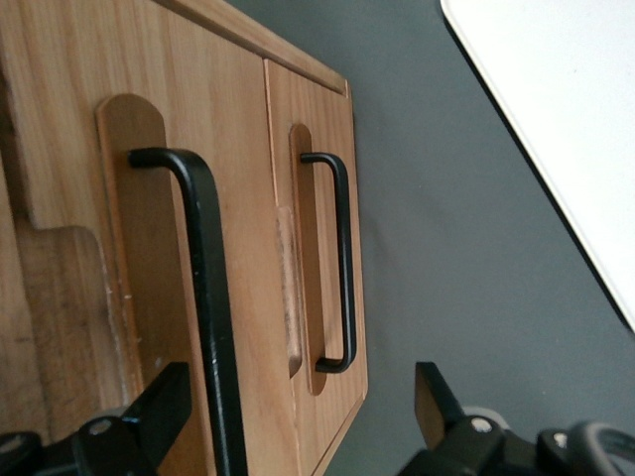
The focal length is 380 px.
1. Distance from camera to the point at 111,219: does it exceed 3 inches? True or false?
True.
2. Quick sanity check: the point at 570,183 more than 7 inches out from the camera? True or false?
True.
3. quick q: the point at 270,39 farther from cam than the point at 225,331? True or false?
True.
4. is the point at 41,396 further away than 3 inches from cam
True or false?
True.
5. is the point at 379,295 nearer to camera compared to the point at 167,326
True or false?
False.
